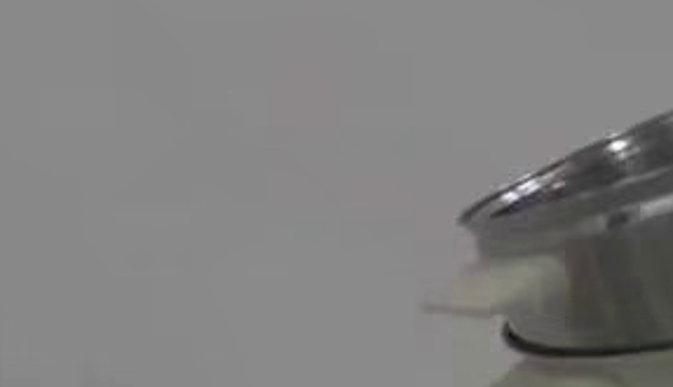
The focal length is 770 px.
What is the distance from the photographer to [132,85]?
0.62 metres

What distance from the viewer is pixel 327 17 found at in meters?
0.67

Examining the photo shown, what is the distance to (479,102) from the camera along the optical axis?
0.71 m

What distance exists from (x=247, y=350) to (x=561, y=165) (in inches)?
11.61

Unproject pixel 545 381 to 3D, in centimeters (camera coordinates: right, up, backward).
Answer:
(10.2, -9.3, -38.3)

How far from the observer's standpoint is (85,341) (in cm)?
61.5

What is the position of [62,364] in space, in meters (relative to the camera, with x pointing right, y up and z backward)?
(-0.227, -0.141, -0.610)

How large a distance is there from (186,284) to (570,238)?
0.37m

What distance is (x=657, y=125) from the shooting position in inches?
21.63

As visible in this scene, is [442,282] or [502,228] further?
[442,282]

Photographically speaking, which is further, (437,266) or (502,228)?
(437,266)

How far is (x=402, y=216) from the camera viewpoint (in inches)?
26.93

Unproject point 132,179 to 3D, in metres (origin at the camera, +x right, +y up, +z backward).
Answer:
(-0.168, 0.011, -0.624)

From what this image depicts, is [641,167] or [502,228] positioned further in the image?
[641,167]

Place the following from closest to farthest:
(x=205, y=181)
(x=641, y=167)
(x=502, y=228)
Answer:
(x=502, y=228) → (x=641, y=167) → (x=205, y=181)

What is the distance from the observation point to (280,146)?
2.154ft

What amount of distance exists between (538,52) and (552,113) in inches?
2.19

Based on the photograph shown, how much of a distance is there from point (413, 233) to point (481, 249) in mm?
276

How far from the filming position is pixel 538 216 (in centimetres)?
36.2

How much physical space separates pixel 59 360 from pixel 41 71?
0.766 feet

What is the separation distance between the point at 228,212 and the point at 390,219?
142 mm

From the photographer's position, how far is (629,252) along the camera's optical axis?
333mm

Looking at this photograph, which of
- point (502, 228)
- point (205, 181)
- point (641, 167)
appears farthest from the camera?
point (205, 181)
